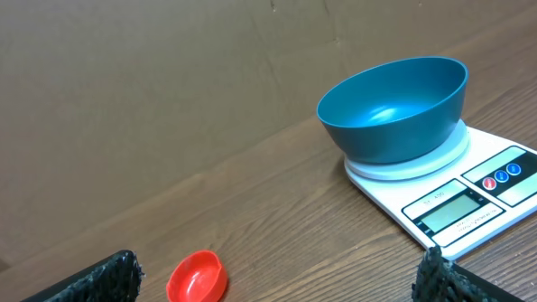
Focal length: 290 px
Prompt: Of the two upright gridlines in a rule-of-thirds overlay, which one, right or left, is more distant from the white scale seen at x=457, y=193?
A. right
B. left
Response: B. left

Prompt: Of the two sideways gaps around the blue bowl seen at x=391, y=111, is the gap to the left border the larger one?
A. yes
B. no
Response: A. yes

